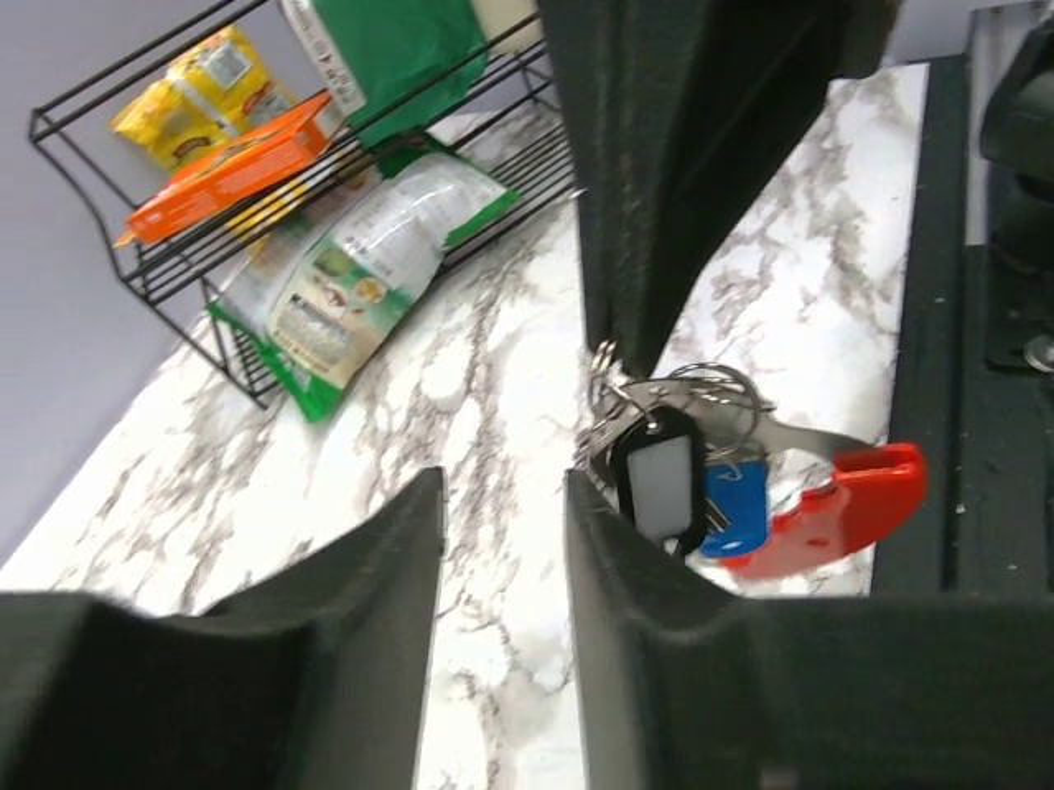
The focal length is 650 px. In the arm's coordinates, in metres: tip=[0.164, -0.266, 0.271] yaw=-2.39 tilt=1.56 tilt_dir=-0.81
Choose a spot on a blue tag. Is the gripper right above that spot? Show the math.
Blue tag: pixel (736, 489)
Spot straight below the gripper: (681, 730)
Error right in the image ≈ 0.051 m
Error up in the image ≈ 0.007 m
Image right, in the arm's axes = (cos(yaw), sin(yaw)) = (cos(-2.39), sin(-2.39)) = (-0.731, -0.683)
Image up, in the arm's axes = (-sin(yaw), cos(yaw)) = (0.683, -0.731)
Move = error right × image right + error up × image up = 0.051 × (-0.731, -0.683) + 0.007 × (0.683, -0.731) = (-0.032, -0.040) m
New position = tip + move = (0.164, -0.266) + (-0.032, -0.040) = (0.132, -0.306) m
Distance to move = √((-0.032)² + (-0.040)²) = 0.051 m
Lined up (within 0.02 m)? 0.051 ≥ 0.02, so no
